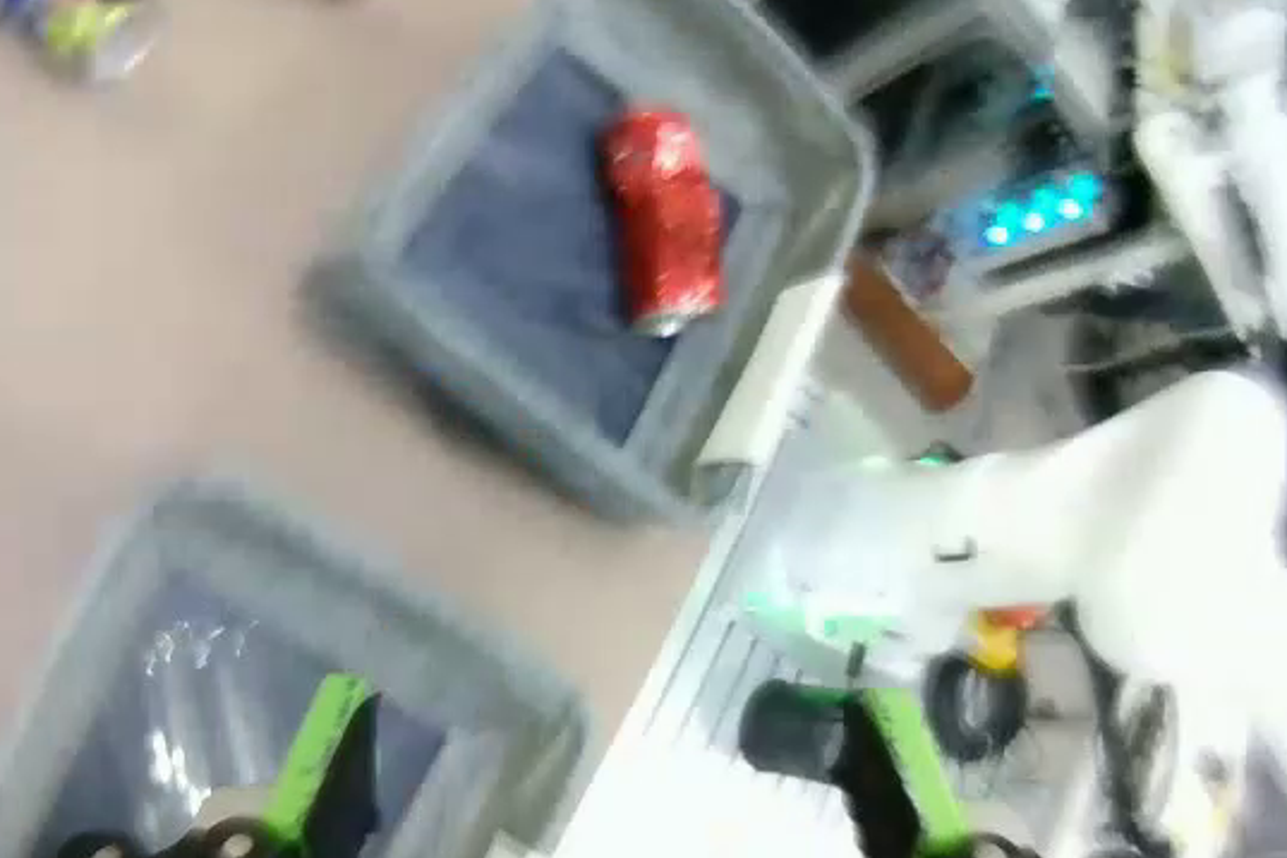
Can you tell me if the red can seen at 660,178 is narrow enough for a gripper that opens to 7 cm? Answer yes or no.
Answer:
Yes
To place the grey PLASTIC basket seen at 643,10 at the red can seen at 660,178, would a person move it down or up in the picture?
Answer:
Down
